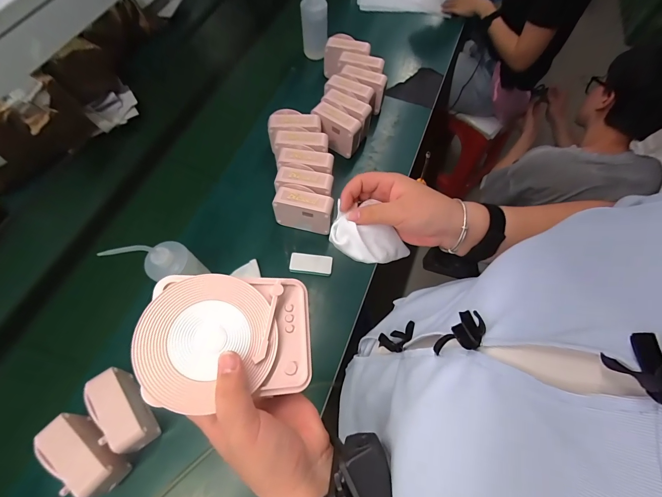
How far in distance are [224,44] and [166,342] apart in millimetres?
1417

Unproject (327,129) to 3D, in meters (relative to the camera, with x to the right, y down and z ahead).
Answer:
(-0.008, -0.291, 0.761)

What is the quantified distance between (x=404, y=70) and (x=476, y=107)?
0.383 m

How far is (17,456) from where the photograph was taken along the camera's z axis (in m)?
0.685

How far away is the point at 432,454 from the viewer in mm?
199

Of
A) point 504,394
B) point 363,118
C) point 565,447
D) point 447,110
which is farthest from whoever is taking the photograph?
point 447,110

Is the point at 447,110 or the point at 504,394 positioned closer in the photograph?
the point at 504,394

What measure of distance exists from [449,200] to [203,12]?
4.290ft

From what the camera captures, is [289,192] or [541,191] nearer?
[289,192]

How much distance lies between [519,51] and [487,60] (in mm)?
123

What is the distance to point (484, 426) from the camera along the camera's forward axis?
191mm

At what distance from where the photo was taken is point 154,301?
23.3cm

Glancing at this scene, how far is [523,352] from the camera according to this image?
20.9 cm

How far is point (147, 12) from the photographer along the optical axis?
3.212 feet

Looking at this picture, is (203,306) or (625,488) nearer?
(625,488)

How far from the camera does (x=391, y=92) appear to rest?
88.6 centimetres

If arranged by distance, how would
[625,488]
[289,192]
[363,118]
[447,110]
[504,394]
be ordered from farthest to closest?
1. [447,110]
2. [363,118]
3. [289,192]
4. [504,394]
5. [625,488]

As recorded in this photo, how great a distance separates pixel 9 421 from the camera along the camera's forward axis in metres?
0.729

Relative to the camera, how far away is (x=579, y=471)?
15.3 centimetres

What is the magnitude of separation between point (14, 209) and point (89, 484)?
703mm

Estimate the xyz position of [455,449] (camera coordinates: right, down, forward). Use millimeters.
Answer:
(77, 124, 191)

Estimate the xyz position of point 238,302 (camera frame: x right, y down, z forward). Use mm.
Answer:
(-77, 45, 258)

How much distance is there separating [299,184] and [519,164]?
69.7cm
